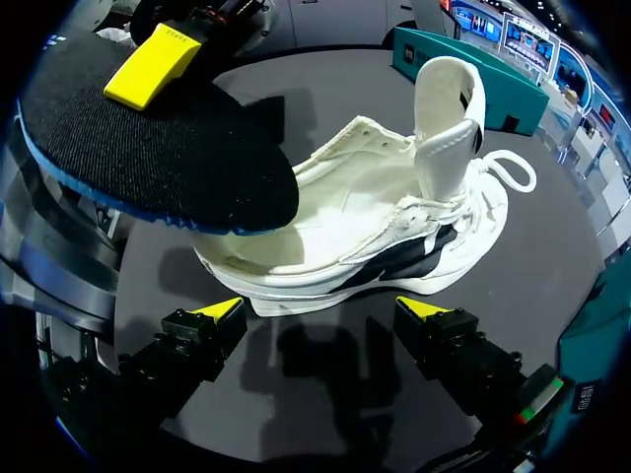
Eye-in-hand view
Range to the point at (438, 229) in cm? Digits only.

12.3

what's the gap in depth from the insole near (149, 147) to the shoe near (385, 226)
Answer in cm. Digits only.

4.4

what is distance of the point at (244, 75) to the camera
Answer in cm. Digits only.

54.2

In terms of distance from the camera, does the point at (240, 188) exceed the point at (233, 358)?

No.

